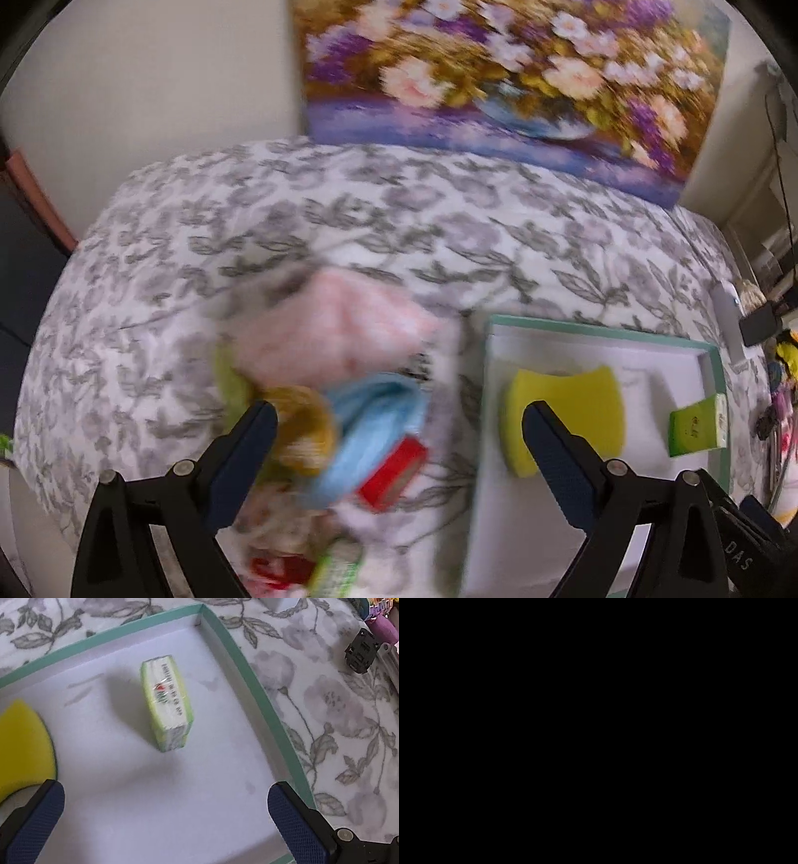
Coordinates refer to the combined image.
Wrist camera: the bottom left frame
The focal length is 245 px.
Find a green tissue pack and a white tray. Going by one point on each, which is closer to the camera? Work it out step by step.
Green tissue pack: pixel (168, 704), depth ≈ 14.1 cm
White tray: pixel (223, 636), depth ≈ 20.9 cm
Comparison: 14.1 < 20.9
Closer to the camera: green tissue pack
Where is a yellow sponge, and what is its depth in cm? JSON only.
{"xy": [4, 752], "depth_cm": 16.7}
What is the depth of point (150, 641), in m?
0.233
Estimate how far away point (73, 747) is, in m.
0.198
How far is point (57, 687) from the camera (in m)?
0.219
